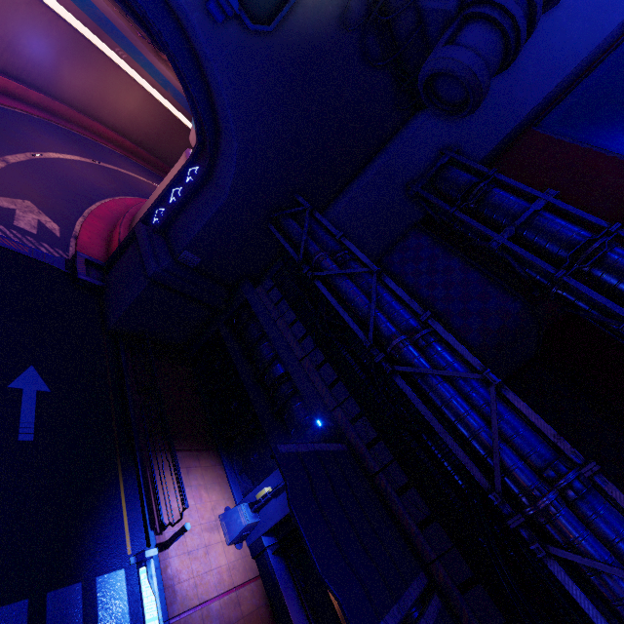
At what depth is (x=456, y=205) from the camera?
1400 centimetres

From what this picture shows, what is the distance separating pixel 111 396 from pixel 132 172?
33883 millimetres

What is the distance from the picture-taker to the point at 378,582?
6695 millimetres

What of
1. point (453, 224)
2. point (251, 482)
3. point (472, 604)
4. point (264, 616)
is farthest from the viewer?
point (453, 224)

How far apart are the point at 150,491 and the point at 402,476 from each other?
27.4 ft

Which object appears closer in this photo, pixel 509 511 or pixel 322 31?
pixel 509 511

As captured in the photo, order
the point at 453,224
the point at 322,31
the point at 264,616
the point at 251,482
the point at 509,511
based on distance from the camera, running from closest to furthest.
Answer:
the point at 509,511 < the point at 264,616 < the point at 322,31 < the point at 251,482 < the point at 453,224

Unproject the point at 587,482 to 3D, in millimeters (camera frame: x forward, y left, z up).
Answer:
(7449, -6576, -4062)

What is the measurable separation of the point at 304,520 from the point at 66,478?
7.57 meters

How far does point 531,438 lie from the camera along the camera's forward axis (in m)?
8.18

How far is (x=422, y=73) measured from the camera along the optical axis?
11.7 m

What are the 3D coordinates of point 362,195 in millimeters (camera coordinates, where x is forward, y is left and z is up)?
(15953, -2567, 5957)

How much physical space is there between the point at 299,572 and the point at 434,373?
8906 mm

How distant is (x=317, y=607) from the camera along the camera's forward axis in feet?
34.6

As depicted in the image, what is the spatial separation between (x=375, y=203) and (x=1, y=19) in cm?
3006

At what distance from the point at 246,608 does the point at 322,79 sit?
1916cm

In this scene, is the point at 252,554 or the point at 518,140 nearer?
the point at 252,554

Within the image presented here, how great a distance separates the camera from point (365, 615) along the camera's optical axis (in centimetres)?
582

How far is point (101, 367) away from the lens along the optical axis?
42.8 ft

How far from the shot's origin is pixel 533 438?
26.9 ft

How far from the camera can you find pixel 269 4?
31.9 ft

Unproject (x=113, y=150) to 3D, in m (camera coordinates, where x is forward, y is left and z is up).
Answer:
(37.41, 23.79, 19.35)
